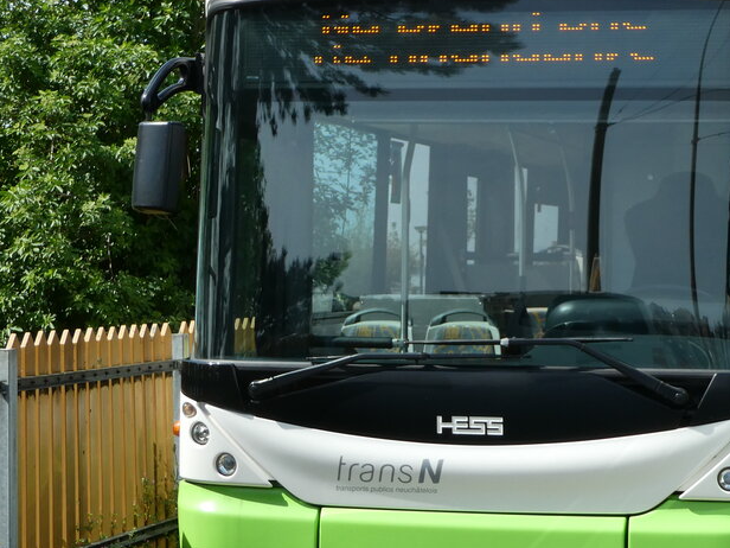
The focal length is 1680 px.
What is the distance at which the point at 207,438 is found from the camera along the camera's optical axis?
7.26m

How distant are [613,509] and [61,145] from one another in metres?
17.0

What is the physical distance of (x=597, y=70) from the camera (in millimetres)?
6889

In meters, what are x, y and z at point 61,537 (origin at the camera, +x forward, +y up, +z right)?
(8.09, -1.25, -1.44)

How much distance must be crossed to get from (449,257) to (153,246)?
1619cm

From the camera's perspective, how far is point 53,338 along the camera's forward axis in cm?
835

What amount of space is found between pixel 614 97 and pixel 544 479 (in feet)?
5.18

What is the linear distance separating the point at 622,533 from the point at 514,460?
0.51 metres

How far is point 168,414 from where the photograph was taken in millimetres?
9519

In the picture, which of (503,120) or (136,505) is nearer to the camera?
(503,120)

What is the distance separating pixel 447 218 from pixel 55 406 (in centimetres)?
229

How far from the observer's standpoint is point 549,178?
22.4 ft

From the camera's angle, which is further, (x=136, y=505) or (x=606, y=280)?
(x=136, y=505)

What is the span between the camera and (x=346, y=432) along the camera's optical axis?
6.97m

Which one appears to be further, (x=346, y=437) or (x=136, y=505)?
(x=136, y=505)

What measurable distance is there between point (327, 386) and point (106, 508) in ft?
6.94

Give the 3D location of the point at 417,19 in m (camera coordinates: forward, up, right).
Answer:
(7.17, 1.08, 0.22)

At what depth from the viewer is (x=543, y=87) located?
6.93 m

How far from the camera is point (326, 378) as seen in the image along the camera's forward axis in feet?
22.9

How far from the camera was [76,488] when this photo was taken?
8.26 meters

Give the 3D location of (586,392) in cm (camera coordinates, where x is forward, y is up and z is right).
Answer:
(665, -47, 88)
